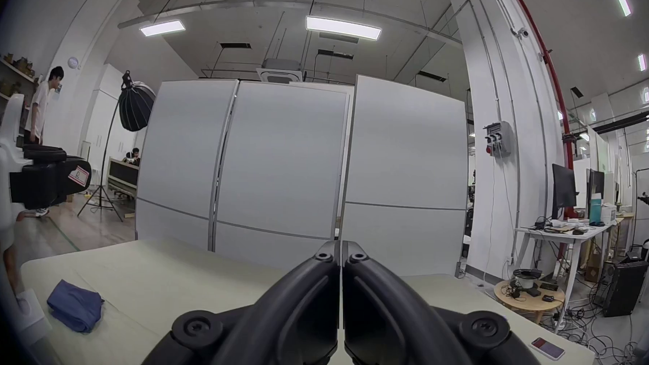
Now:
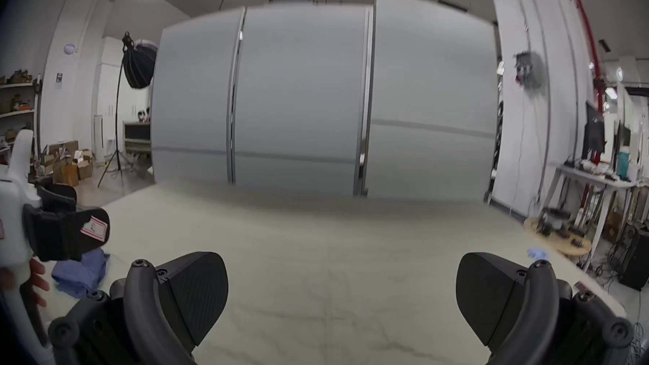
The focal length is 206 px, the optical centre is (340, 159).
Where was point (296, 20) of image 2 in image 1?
[284, 99]
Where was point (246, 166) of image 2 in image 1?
[226, 232]
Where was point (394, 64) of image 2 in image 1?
[369, 147]
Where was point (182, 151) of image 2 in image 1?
[166, 206]
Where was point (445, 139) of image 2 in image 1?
[416, 215]
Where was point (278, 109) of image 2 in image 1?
[261, 183]
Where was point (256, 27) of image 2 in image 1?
[247, 100]
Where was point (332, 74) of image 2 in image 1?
[312, 155]
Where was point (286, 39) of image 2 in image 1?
[273, 117]
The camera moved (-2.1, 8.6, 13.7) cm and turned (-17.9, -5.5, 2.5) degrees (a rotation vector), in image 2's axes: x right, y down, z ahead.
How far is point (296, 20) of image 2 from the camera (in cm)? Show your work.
Same point in image 1: (284, 99)
Lens distortion: too large to triangulate
Depth ≈ 131.5 cm
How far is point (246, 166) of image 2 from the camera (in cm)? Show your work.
Same point in image 1: (226, 232)
Lens distortion: too large to triangulate
Depth ≈ 147.4 cm
